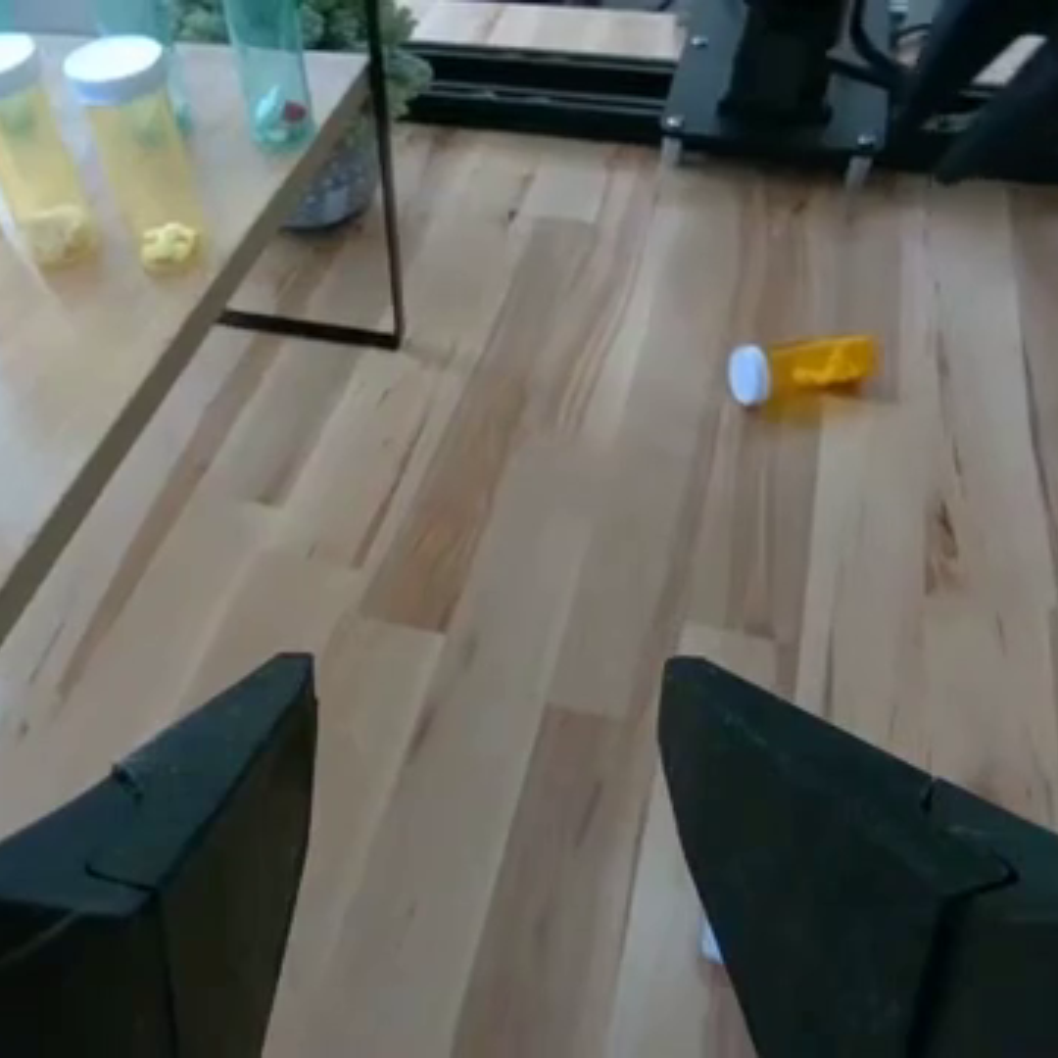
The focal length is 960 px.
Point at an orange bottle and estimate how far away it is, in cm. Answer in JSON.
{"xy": [809, 365], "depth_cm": 44.8}
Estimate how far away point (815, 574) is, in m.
0.382
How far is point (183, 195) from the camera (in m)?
0.285
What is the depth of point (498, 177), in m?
0.582
